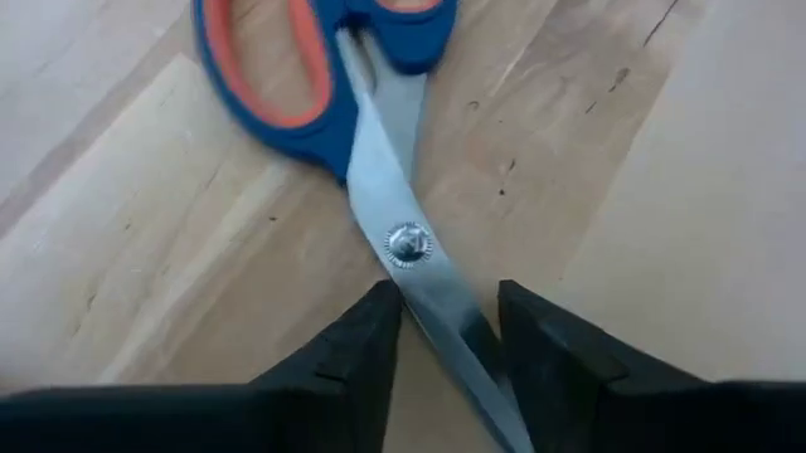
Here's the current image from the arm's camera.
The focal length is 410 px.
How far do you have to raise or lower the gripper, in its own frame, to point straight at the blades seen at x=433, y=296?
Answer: up by 0.1 in
